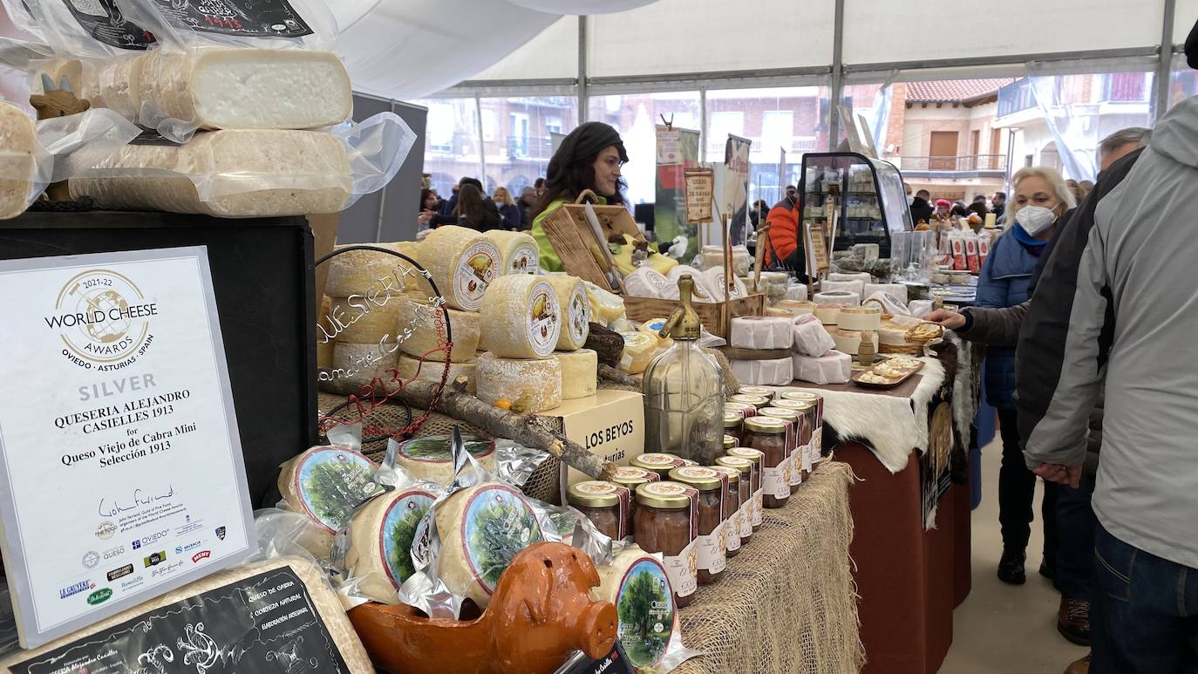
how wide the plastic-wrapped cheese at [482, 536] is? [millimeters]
111 mm

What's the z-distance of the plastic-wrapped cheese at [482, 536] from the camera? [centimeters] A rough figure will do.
101 cm

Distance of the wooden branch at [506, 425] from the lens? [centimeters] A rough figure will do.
131 cm

